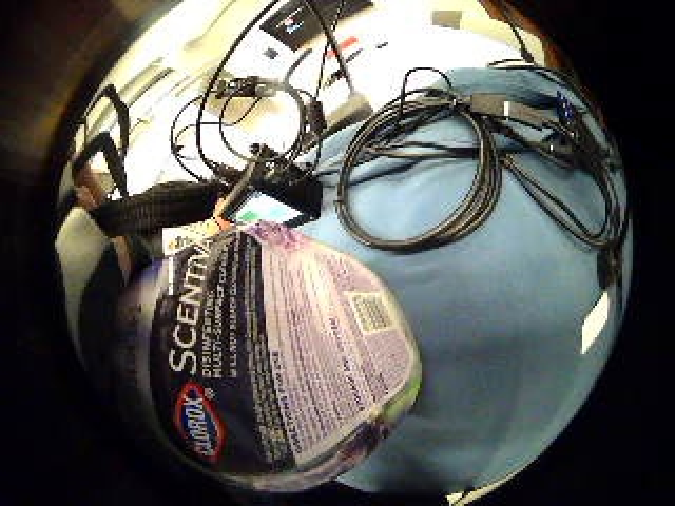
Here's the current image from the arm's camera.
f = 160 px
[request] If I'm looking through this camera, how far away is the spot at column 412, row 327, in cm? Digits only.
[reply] 9.6
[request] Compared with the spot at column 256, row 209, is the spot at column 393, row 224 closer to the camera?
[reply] yes
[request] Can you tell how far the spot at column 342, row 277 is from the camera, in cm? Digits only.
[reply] 8.4
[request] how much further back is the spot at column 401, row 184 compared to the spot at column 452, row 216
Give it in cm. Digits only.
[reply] 4.6
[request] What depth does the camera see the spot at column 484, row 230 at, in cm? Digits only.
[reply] 8.1
